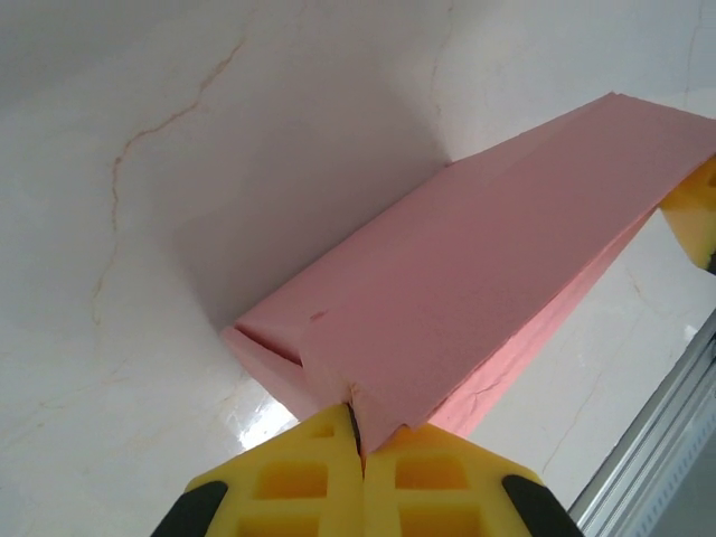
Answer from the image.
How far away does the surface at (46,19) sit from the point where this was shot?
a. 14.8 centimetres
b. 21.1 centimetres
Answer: a
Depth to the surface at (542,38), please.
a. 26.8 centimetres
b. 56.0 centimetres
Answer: a
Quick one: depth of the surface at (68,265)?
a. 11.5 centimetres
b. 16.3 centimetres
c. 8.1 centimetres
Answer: b
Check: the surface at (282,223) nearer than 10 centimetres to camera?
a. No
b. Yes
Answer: a
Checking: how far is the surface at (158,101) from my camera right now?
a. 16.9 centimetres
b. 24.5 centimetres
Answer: a
